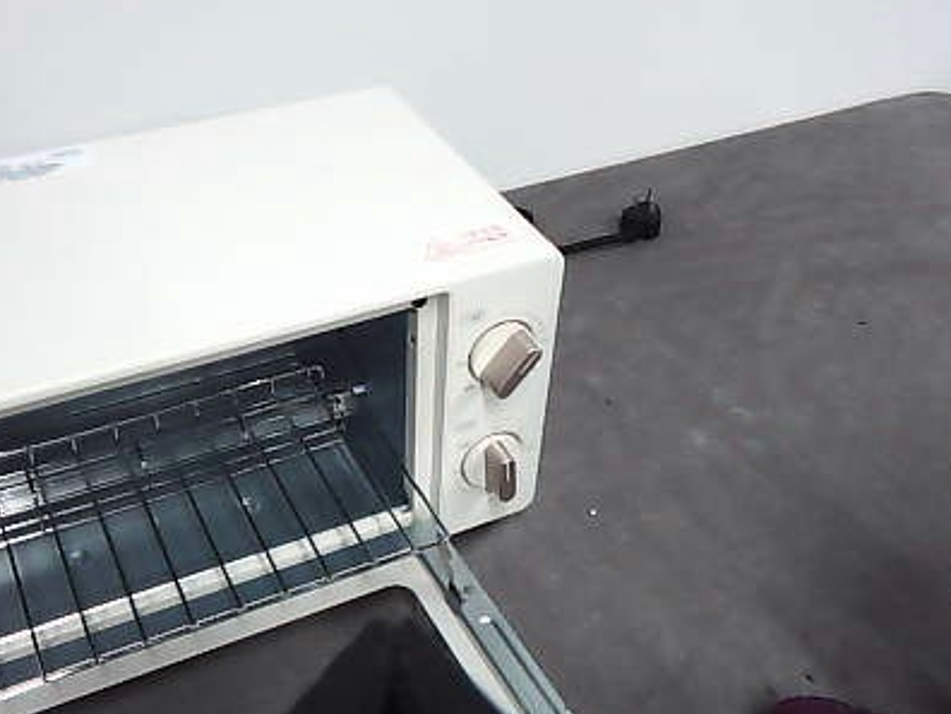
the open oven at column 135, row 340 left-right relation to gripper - left
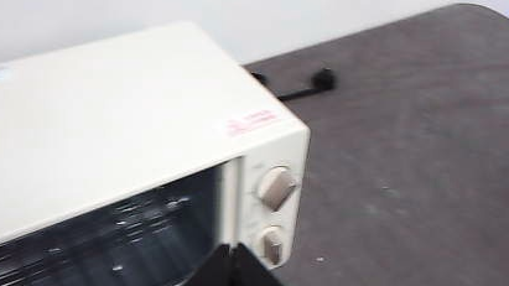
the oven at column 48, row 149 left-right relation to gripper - left
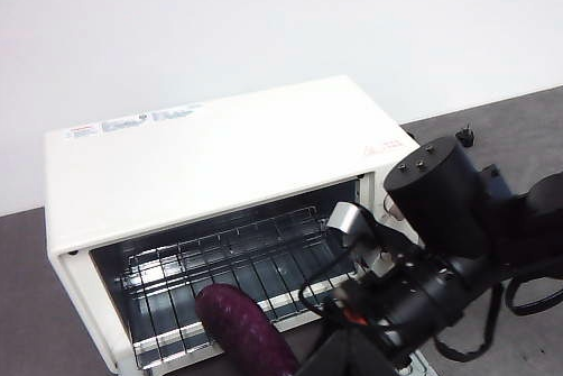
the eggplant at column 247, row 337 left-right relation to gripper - left
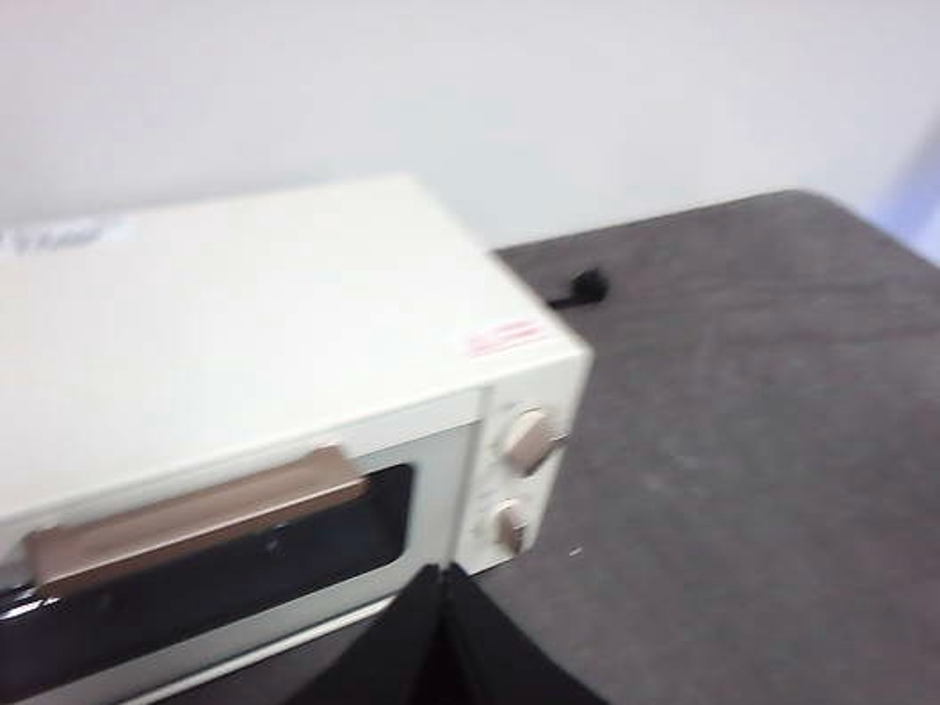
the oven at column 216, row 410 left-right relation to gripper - left
